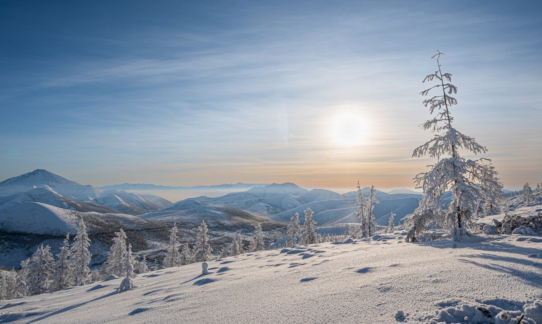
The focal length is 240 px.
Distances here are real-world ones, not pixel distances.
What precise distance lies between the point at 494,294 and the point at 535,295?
462mm

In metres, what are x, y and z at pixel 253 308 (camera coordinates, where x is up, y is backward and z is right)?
(-2.63, -4.32, -0.31)

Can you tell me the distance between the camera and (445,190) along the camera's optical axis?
457 inches

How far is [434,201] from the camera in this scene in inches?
466

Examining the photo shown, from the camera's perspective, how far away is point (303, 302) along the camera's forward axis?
424cm

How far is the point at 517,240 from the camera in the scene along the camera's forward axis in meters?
8.33

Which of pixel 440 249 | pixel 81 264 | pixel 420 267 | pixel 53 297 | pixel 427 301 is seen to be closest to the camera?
pixel 427 301

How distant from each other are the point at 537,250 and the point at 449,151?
20.3 ft

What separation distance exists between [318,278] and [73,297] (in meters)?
10.8

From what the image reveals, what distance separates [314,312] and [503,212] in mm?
28582

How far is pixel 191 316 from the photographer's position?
14.7 ft

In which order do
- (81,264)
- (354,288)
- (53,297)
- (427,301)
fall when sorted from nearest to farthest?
(427,301) < (354,288) < (53,297) < (81,264)

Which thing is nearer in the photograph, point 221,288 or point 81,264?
point 221,288

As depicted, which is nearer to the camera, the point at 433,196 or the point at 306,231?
the point at 433,196

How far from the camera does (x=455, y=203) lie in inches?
440

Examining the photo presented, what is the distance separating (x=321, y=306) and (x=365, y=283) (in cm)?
130

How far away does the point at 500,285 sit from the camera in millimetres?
3881

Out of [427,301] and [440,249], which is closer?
[427,301]

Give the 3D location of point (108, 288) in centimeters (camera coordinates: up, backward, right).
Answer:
(-568, -1083, -728)

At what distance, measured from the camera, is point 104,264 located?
54.2 m

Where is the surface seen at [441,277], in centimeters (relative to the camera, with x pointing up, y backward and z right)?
(-213, -445, 315)

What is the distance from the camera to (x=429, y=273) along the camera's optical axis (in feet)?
15.6

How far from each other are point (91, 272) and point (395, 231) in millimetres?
69663
